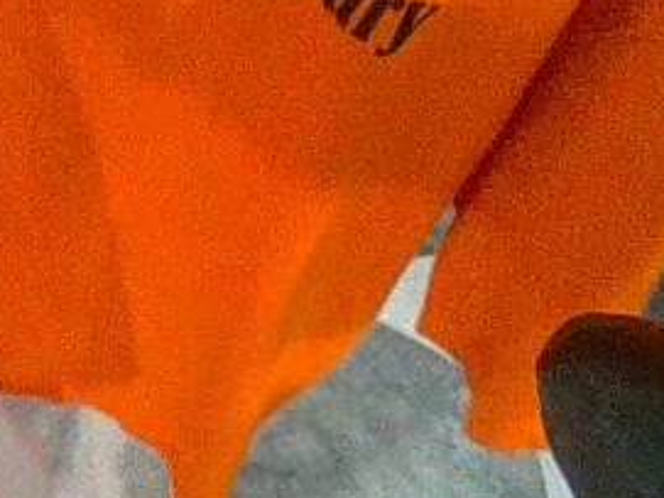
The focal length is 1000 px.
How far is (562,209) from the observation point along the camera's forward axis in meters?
0.297

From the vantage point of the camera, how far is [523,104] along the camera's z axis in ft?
0.954

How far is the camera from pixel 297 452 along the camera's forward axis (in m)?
0.798

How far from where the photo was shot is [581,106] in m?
0.275

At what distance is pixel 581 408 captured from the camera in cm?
10.2

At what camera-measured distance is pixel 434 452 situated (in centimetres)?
82.8

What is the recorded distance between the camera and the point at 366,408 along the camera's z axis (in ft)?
2.735

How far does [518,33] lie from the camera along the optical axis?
260 millimetres

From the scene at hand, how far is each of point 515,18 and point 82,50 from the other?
5.91 inches

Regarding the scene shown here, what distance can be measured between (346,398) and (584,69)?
1.942 feet

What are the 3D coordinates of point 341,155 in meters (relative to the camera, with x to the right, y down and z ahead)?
(0.002, -0.028, 0.304)

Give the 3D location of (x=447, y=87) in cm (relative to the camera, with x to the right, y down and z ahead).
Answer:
(3.1, -4.4, 28.0)

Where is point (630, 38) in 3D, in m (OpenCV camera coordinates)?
(0.072, -0.051, 0.255)

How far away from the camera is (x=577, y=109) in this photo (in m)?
0.276
